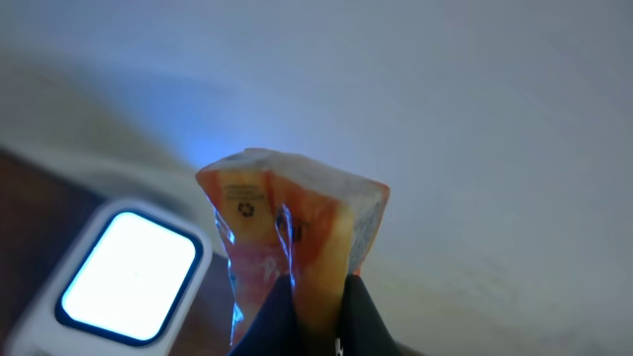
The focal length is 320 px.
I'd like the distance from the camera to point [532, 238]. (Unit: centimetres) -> 23.8
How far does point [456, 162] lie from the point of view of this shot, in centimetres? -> 20.5
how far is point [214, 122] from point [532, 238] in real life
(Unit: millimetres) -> 248
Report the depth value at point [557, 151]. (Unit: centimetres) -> 18.6
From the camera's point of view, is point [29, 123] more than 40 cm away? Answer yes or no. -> No.
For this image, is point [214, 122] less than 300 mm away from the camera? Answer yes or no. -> Yes.
